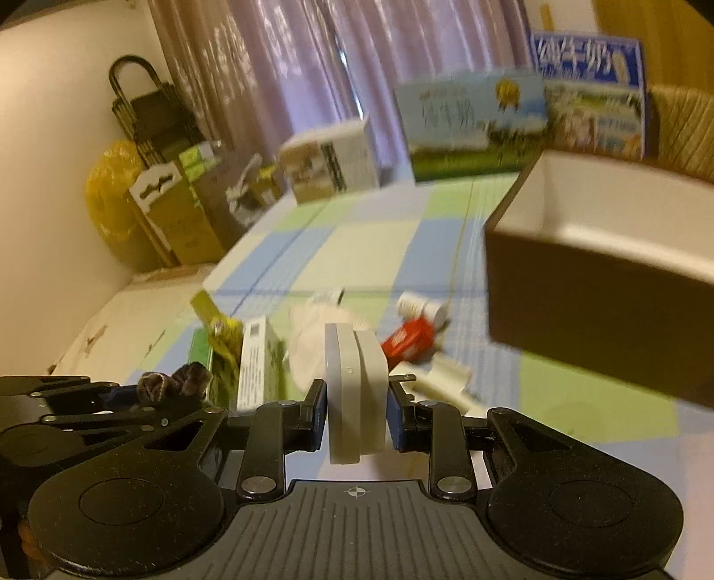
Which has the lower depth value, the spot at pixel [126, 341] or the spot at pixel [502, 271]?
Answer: the spot at pixel [502, 271]
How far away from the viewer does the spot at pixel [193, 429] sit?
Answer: Its depth is about 8.0cm.
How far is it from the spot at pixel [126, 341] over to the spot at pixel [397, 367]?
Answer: Around 119.2cm, point to point.
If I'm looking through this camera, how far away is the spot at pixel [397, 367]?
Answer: 27.2cm, roughly.
